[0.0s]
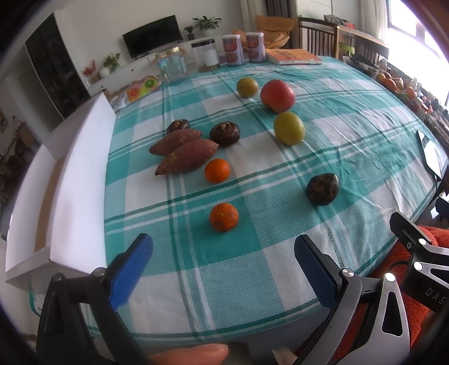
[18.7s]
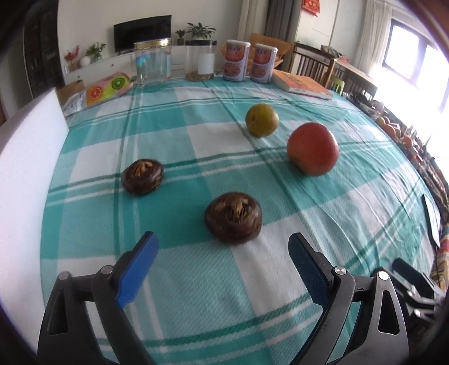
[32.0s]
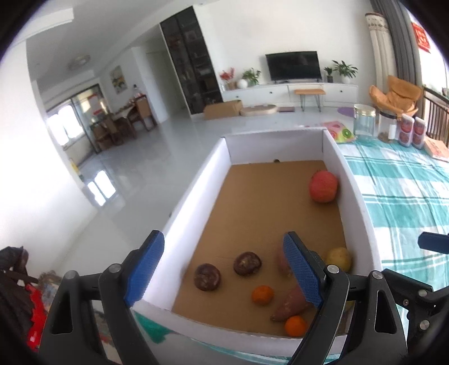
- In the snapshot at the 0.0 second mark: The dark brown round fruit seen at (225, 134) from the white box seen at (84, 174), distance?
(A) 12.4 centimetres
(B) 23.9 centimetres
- (B)
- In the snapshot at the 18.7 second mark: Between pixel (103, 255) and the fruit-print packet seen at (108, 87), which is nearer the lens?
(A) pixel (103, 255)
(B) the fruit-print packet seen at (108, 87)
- (A)
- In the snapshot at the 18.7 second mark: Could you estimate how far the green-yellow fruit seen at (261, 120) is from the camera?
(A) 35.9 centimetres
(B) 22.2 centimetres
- (B)
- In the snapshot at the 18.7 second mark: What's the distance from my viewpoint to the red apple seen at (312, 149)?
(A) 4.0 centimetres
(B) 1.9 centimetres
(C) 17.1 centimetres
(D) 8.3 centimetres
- (C)
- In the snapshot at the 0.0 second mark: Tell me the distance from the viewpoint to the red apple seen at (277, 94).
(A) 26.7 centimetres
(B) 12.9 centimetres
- (A)
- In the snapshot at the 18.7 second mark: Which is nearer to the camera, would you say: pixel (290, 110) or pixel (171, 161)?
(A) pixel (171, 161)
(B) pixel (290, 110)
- (A)
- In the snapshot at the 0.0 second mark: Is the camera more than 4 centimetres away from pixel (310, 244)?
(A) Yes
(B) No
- (A)
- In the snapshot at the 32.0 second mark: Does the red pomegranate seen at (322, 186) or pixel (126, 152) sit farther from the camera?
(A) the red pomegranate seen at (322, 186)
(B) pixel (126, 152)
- (B)
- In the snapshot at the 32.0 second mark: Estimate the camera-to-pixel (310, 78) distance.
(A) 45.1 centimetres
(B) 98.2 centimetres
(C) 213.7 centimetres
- (C)
